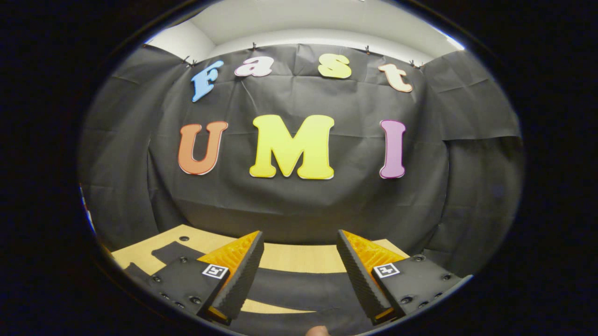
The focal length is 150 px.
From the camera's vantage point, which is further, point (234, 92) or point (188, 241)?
point (234, 92)

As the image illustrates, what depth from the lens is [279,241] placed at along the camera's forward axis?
0.624 m

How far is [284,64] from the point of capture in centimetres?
65.2

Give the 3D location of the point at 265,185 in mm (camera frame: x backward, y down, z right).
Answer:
(-611, 64, -140)

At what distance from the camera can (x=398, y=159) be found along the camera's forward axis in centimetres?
61.8

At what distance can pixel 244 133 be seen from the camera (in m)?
0.639

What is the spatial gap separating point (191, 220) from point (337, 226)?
0.761m

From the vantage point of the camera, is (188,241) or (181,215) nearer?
(188,241)

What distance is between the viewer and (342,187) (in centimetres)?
60.9

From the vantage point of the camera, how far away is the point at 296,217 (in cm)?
61.4

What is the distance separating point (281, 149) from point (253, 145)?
0.128 m

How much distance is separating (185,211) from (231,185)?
1.195 feet

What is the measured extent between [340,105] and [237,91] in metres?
0.538

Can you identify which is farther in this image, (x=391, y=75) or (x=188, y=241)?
(x=391, y=75)

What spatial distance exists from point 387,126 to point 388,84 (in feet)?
1.243

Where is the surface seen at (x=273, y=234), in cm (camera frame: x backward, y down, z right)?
(-62.2, 32.4, -11.9)

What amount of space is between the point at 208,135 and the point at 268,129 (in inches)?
12.81

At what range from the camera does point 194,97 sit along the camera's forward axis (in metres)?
0.638

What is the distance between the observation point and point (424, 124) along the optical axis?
62.8 cm

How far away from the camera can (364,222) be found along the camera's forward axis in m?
0.634

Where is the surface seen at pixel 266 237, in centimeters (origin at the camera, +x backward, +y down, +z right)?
(-62.3, 34.1, -15.1)
